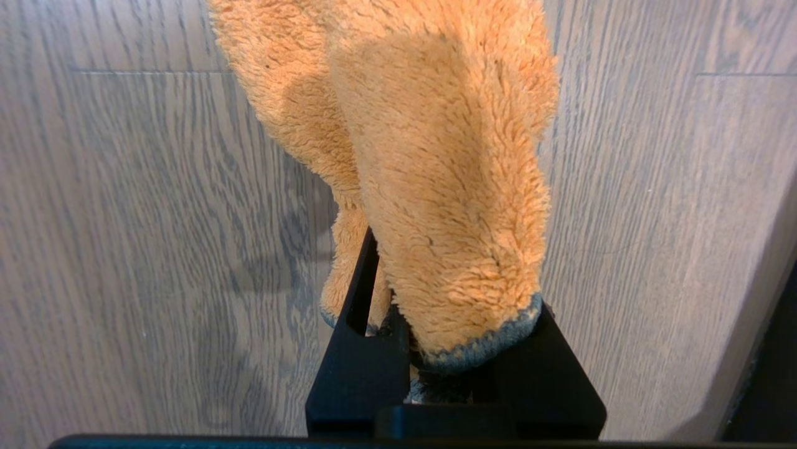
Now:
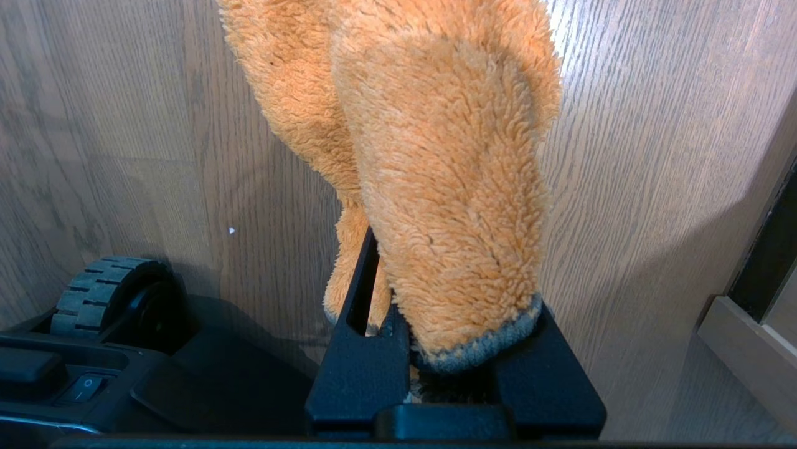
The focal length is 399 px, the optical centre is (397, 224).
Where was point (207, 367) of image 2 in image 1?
out of view
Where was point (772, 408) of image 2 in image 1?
out of view
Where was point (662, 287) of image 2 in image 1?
out of view
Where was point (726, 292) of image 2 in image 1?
out of view
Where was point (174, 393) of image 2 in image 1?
out of view
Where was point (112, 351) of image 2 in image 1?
out of view
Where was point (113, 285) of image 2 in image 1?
out of view
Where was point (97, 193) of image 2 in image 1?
out of view
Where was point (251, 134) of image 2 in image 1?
[90, 423]
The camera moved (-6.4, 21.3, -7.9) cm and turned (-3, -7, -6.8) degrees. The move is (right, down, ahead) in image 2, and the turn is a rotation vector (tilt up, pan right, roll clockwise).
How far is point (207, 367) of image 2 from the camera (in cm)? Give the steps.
Same point in image 1: out of view, so can't triangulate
Estimated depth ~ 42.2 cm
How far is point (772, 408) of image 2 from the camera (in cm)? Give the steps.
Same point in image 1: out of view, so can't triangulate
Estimated depth ~ 38.7 cm
